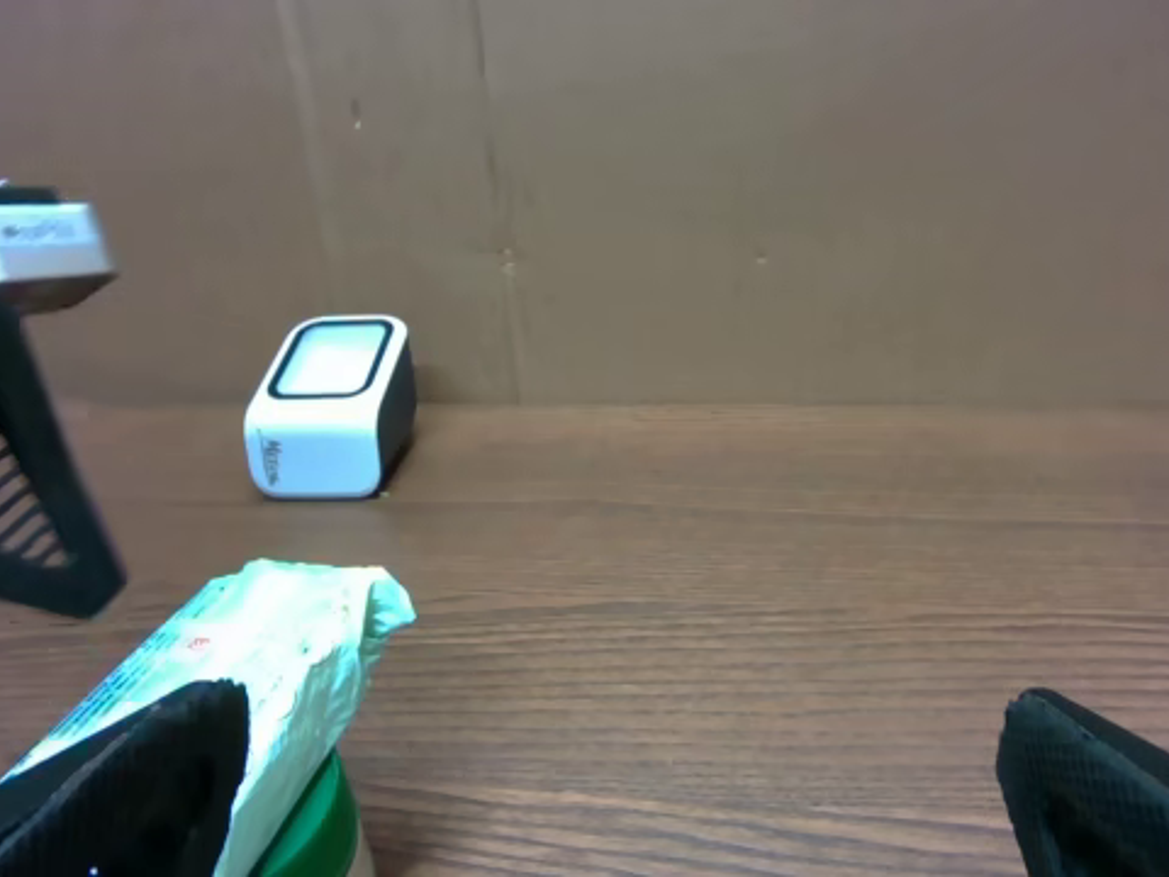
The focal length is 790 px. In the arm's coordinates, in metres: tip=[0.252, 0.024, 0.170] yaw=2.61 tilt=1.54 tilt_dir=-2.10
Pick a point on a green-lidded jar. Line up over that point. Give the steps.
Green-lidded jar: pixel (332, 839)
Where the gripper would land: below the image
Gap right in the image ≈ -0.083 m
Gap up in the image ≈ 0.068 m
Image right, in the arm's axes = (cos(yaw), sin(yaw)) = (cos(2.61), sin(2.61)) = (-0.862, 0.507)
Image up, in the arm's axes = (-sin(yaw), cos(yaw)) = (-0.507, -0.862)
Move = gap right * image right + gap up * image up = -0.083 * (-0.862, 0.507) + 0.068 * (-0.507, -0.862) = (0.037, -0.101) m
New position = tip + move = (0.252, 0.024) + (0.037, -0.101) = (0.289, -0.077) m
Distance to move = sqrt(0.037^2 + (-0.101)^2) = 0.108 m
Already lined up (within 0.02 m)? 0.108 >= 0.02, so no
